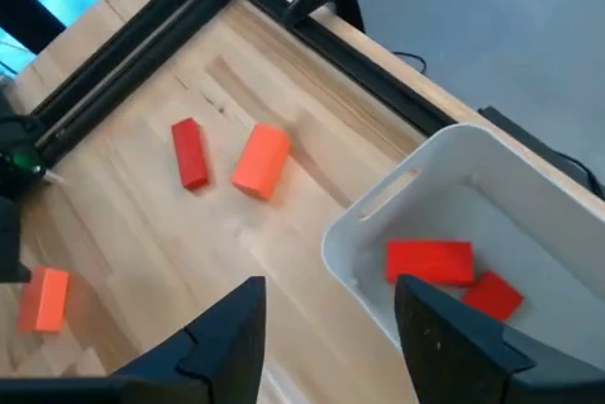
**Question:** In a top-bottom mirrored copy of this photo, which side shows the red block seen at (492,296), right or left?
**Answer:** Right.

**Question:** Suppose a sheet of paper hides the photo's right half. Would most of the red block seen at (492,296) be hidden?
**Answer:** Yes.

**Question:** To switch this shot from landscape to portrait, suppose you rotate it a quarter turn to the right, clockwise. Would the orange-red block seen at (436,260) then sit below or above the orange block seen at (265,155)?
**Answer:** Below.

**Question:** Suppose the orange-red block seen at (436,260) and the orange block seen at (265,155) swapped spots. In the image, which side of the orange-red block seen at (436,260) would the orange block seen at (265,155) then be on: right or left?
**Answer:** Right.

